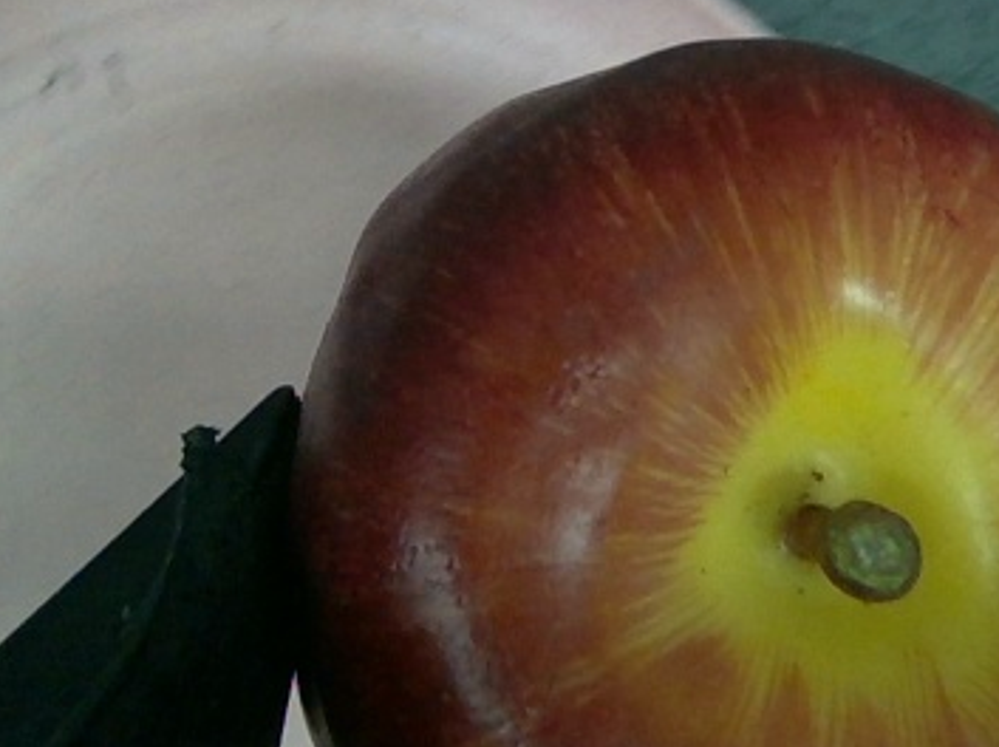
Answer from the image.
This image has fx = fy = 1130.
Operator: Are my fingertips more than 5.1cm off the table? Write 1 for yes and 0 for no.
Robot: 1
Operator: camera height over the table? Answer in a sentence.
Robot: The camera is at 19.8cm.
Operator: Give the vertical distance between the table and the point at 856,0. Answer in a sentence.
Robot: It's 0.0cm up.
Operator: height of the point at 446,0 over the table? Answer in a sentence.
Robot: Its height is 1.8cm.
